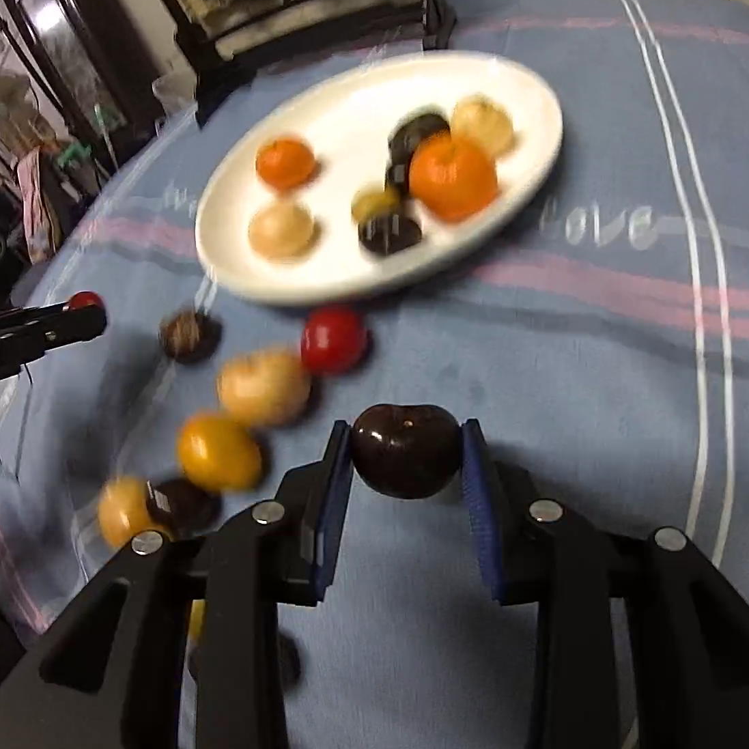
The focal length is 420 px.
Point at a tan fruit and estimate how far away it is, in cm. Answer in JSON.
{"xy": [264, 388], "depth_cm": 17.9}
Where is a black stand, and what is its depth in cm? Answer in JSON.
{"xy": [315, 49], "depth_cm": 44.5}
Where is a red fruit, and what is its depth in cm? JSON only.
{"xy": [334, 340], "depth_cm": 18.7}
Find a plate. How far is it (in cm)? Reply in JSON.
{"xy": [345, 153], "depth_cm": 29.9}
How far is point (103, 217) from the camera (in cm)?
42.2
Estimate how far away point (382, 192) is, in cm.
22.1
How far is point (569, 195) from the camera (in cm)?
21.6
